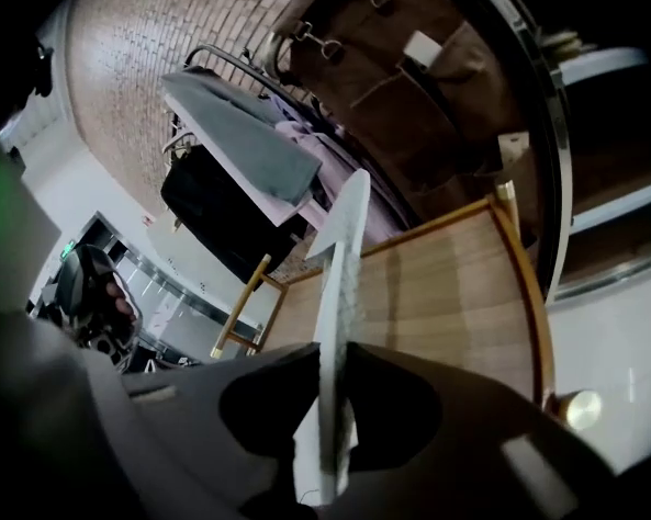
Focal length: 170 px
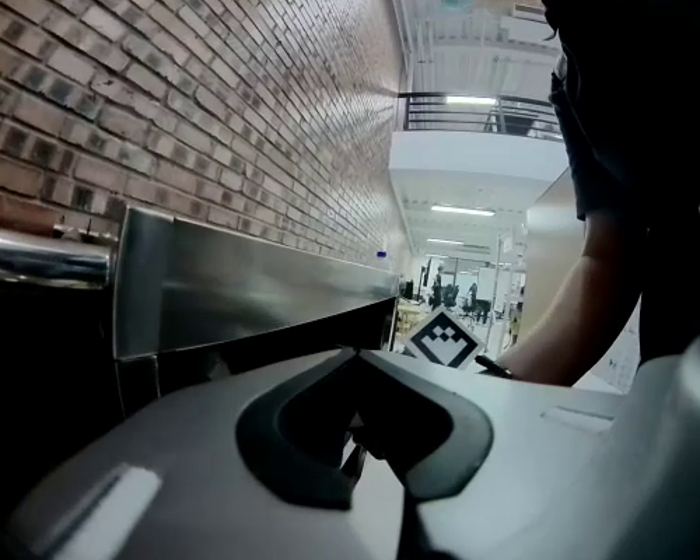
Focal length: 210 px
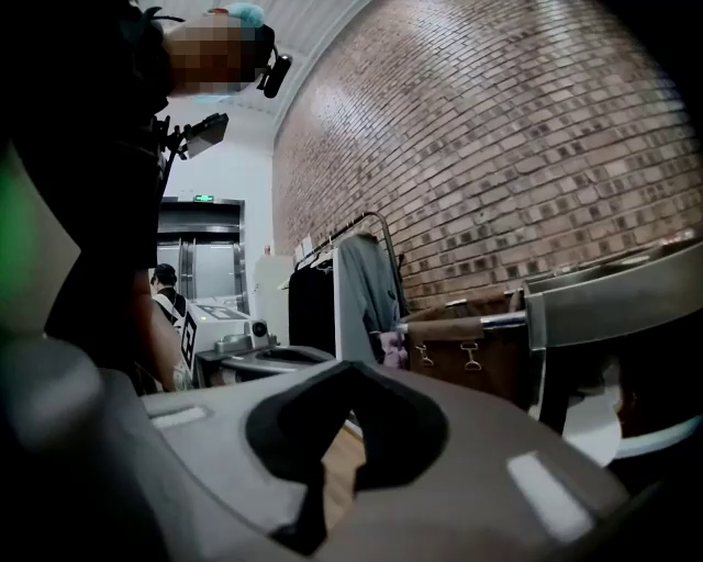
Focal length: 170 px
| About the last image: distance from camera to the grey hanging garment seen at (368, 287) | 624 millimetres |
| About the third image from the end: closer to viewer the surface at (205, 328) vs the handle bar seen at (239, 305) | the handle bar seen at (239, 305) |
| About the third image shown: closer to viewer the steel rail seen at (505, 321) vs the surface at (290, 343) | the steel rail seen at (505, 321) |
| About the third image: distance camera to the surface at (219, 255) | 2349 millimetres |
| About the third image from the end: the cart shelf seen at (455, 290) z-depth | 169 millimetres |
